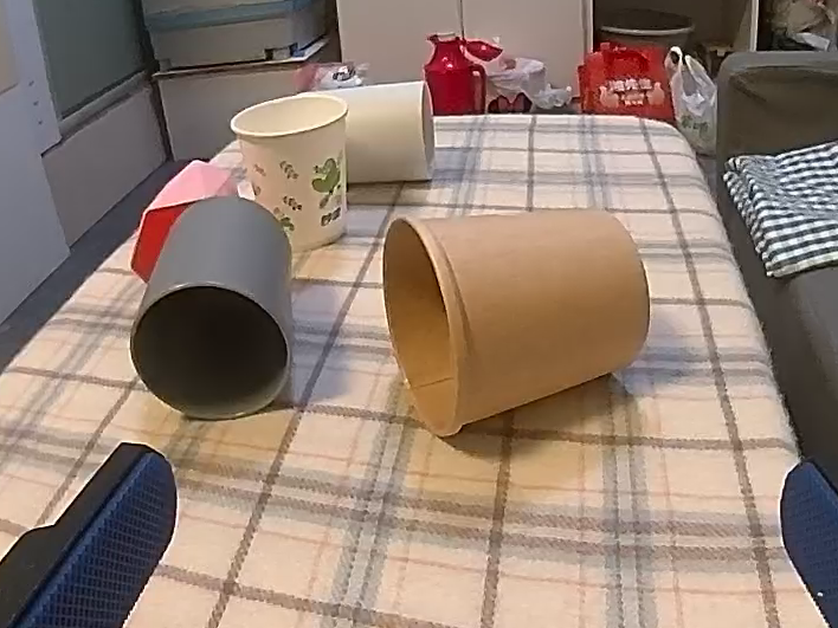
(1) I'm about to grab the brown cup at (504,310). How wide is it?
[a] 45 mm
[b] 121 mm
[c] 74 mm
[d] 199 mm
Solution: [c]
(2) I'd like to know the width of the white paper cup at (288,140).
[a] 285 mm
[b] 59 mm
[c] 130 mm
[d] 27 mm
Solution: [b]
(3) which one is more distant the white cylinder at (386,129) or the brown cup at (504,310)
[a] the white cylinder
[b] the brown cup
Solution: [a]
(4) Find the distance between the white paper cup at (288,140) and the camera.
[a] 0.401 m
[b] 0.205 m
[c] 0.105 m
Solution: [a]
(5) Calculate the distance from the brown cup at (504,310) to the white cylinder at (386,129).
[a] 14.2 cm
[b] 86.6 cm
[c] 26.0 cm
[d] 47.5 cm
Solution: [c]
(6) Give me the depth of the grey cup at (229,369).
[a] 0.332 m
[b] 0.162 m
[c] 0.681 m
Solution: [a]
